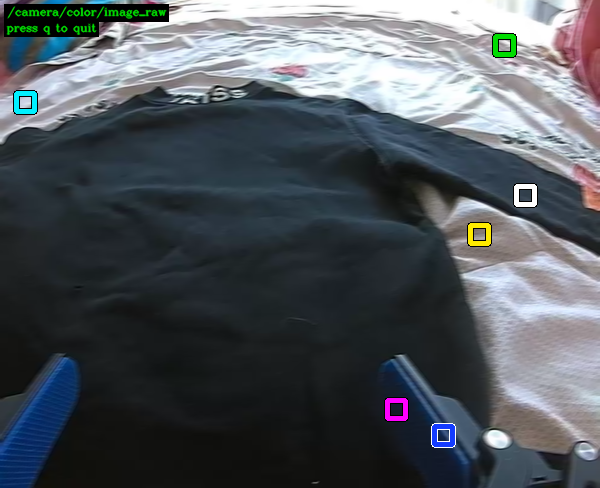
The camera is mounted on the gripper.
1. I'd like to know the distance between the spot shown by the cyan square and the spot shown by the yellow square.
28.0 inches.
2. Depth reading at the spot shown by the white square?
11.5 inches.
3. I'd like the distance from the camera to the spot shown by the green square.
27.1 inches.
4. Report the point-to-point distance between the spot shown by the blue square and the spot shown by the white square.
11.4 inches.
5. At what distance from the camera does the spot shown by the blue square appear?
3.0 inches.
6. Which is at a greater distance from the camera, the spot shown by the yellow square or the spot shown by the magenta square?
The spot shown by the yellow square.
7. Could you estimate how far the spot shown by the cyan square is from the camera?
19.9 inches.
